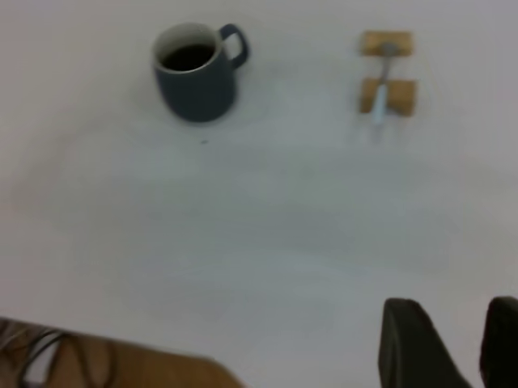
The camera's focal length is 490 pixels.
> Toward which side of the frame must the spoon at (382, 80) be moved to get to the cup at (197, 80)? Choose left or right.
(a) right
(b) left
(b) left
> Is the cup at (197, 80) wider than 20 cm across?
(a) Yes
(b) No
(b) No
